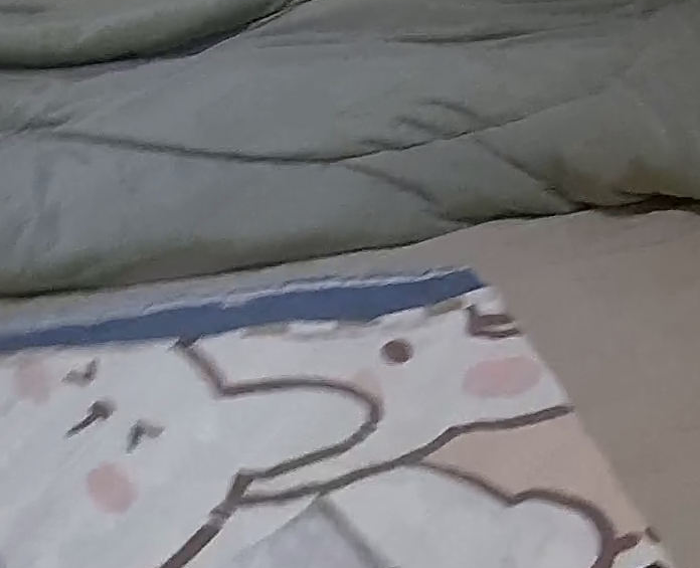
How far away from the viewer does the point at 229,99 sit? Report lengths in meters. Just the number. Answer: 0.850
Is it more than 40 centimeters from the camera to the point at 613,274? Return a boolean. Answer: true
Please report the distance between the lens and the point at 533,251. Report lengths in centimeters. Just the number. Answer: 82.9
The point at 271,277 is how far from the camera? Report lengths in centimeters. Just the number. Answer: 78.3
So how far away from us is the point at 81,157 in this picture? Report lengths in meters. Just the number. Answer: 0.802
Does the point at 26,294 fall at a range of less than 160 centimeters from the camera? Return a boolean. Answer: true
